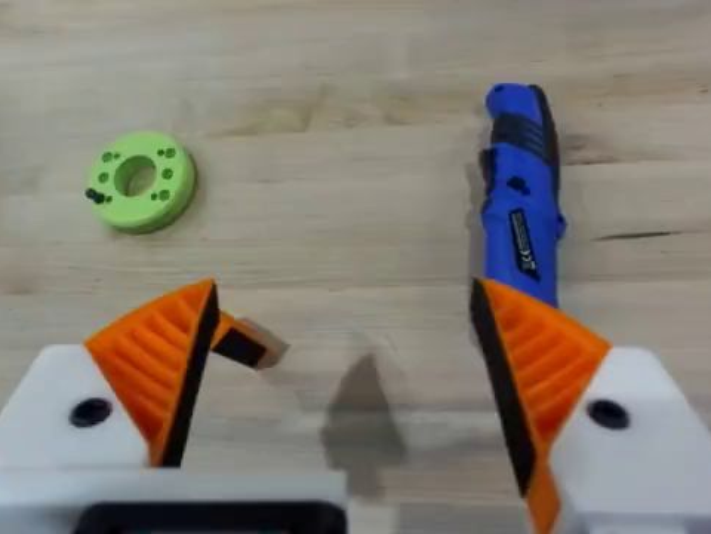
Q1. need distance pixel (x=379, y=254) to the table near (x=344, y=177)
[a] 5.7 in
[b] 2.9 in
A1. b

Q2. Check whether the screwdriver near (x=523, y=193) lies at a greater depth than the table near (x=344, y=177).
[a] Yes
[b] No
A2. b

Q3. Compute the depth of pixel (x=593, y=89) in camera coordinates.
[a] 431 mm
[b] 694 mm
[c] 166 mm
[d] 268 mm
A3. a

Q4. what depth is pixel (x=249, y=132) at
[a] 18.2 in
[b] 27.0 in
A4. a

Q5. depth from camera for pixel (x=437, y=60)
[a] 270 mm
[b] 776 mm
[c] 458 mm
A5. c

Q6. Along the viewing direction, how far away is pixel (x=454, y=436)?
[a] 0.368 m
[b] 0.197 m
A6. a

